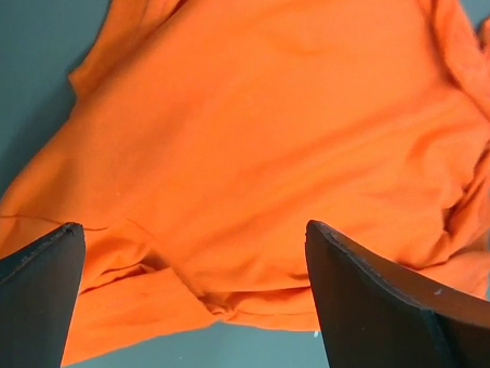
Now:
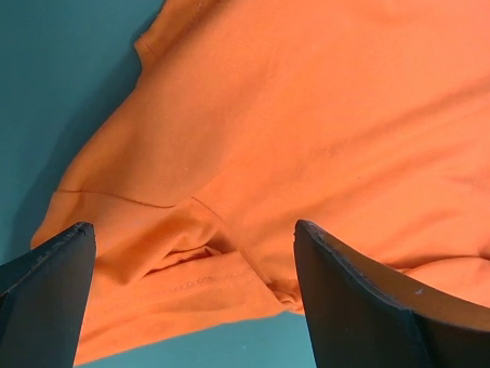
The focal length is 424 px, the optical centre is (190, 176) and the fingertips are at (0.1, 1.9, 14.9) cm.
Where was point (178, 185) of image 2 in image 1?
[111, 209]
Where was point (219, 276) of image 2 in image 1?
[153, 291]
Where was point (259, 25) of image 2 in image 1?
[185, 59]
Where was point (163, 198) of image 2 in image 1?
[97, 221]
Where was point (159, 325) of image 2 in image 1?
[96, 340]
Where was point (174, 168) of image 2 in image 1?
[107, 193]
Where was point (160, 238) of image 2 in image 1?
[95, 258]
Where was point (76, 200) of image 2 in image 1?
[12, 225]
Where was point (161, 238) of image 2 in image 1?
[96, 258]
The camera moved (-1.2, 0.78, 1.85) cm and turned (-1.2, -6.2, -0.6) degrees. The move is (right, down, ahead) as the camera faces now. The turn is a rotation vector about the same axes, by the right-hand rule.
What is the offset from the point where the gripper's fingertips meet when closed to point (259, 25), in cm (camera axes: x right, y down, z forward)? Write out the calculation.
Same point in image 1: (185, 59)
Lens distortion: small
Corrected for the turn = (185, 59) rotated by (1.2, 6.2, 0.6) degrees = (232, 49)
Shift in x = 232 − 259 = -27 px
Pixels from centre = 232 − 190 = 42 px
Depth = (focal length × move right − pixels from centre × move ahead) ÷ shift = (424 × (-1.2) − 42 × 1.85) ÷ (-27) = (-508.8 − 77.7) ÷ (-27) = -586.5 ÷ (-27) = 21.7 cm
Right of the camera = (x − centre x) × depth ÷ focal length = (259 − 190) × 21.7 ÷ 424 = 3.5 cm
Down from the camera = (y − centre y) × depth ÷ focal length = (25 − 176) × 21.7 ÷ 424 = -7.7 cm
Offset = (right, down, depth) − fingertips = (3.5, -7.7, 21.7) − (0.1, 1.9, 14.9) = (3.4, -9.6, 6.8) cm
Between the fingers? no
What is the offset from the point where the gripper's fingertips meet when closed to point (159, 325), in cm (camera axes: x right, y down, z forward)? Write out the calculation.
Same point in image 1: (96, 340)
Lens distortion: small
Corrected for the turn = (96, 340) rotated by (1.2, 6.2, 0.6) degrees = (142, 326)
Shift in x = 142 − 159 = -17 px
Pixels from centre = 142 − 190 = -48 px
Depth = (focal length × move right − pixels from centre × move ahead) ÷ shift = (424 × (-1.2) − (-48) × 1.85) ÷ (-17) = (-508.8 − (-88.8)) ÷ (-17) = -420 ÷ (-17) = 24.7 cm
Right of the camera = (x − centre x) × depth ÷ focal length = (159 − 190) × 24.7 ÷ 424 = -1.8 cm
Down from the camera = (y − centre y) × depth ÷ focal length = (325 − 176) × 24.7 ÷ 424 = 8.7 cm
Offset = (right, down, depth) − fingertips = (-1.8, 8.7, 24.7) − (0.1, 1.9, 14.9) = (-1.9, 6.8, 9.8) cm
Between the fingers? no
